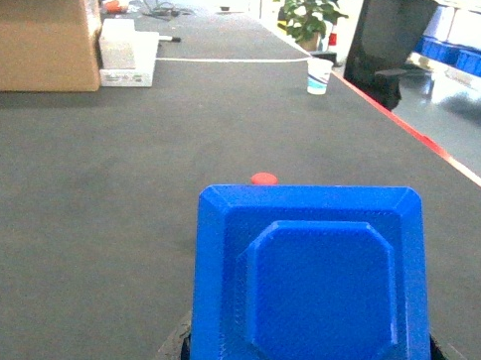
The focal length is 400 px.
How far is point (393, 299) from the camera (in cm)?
7.3
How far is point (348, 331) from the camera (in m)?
0.071
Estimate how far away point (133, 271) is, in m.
0.533
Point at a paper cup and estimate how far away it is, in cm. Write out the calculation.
Position in the image: (321, 66)
Endpoints: (319, 94), (320, 59)
Apparent size = √((320 − 319)² + (94 − 59)²) = 35 px
Actual size ≈ 10.1 cm
Depth = focal length × actual size / apparent size = 400 × 10.1 / 35 = 115.4 cm
